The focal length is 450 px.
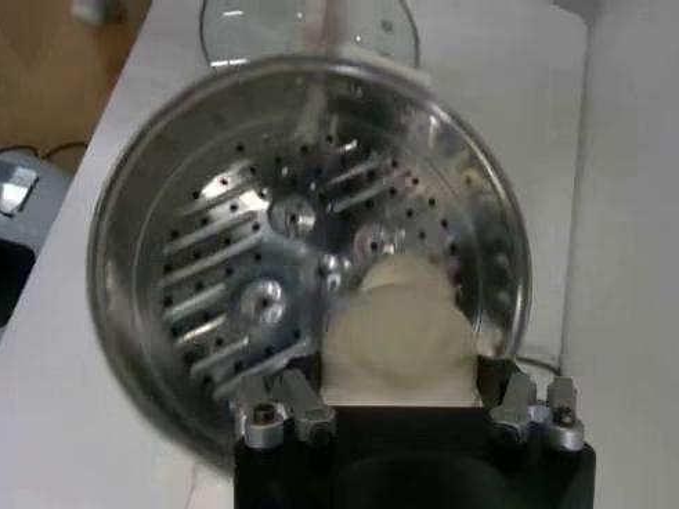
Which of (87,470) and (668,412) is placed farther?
(87,470)

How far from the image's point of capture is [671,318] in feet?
1.293

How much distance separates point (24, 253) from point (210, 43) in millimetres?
658

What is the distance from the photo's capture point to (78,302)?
1.606ft

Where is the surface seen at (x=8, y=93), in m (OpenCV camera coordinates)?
(-0.888, -0.434, 1.295)

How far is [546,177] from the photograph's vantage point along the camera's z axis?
601 millimetres

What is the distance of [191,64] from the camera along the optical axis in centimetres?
57.2

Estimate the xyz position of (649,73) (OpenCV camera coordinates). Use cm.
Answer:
(38.1, -22.2, 52.4)

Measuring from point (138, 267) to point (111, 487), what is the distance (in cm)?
24.3

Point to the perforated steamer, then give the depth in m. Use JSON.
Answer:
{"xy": [208, 262], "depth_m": 0.367}

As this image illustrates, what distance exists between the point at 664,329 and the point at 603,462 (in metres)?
0.145

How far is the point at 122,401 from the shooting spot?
1.541 feet

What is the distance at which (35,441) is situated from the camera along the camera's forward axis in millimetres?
453

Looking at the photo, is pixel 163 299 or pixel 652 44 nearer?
pixel 163 299

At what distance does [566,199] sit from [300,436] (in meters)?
0.568

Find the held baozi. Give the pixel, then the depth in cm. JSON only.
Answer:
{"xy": [400, 343], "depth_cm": 22.5}

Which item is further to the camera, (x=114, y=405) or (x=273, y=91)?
(x=114, y=405)

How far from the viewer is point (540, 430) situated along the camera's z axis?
0.151m

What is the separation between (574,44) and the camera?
2.188 ft
